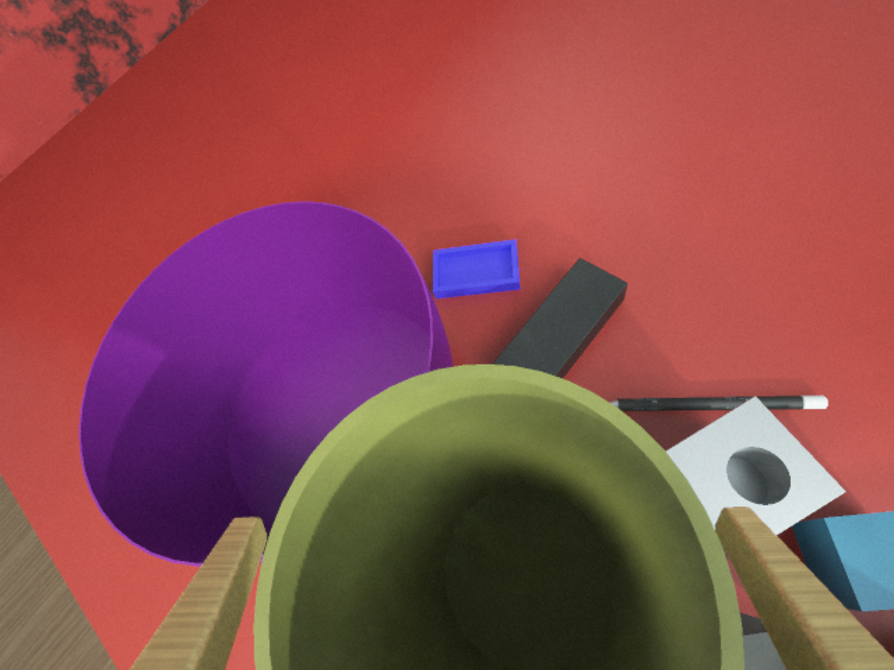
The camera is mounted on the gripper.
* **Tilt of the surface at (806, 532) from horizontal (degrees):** 90°
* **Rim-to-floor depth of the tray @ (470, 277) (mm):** 8 millimeters
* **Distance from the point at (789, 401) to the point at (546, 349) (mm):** 162 millimeters
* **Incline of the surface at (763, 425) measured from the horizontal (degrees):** 0°
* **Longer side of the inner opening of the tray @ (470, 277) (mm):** 65 millimeters
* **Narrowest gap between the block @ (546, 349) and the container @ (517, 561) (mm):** 54 millimeters
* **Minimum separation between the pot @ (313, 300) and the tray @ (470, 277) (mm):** 25 millimeters
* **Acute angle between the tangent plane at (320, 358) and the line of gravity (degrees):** 90°
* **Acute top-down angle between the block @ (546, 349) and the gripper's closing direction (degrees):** 48°
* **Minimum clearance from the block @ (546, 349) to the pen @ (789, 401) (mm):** 33 millimeters
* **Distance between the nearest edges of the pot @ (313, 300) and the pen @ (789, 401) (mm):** 104 millimeters
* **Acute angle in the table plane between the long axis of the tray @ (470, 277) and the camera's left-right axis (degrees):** 0°
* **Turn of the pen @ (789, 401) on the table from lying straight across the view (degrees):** 3°
